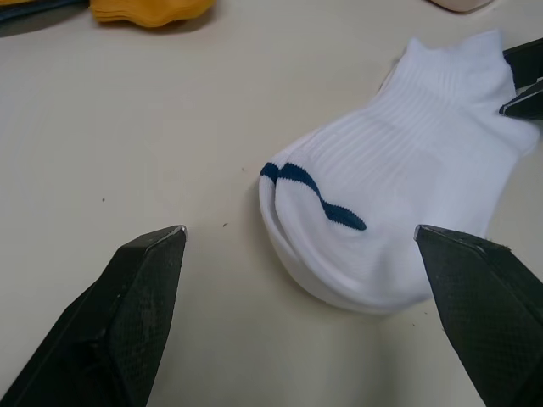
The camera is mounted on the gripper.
Farther one, pixel <356, 360> or pixel <455, 331>?
Answer:
pixel <356, 360>
Find the depth of pixel <390, 298>. Give it in centimeters.
Answer:
11.2 centimeters
What's nearer the camera in this picture, pixel <500, 317> or pixel <400, 386>?
Answer:
pixel <500, 317>
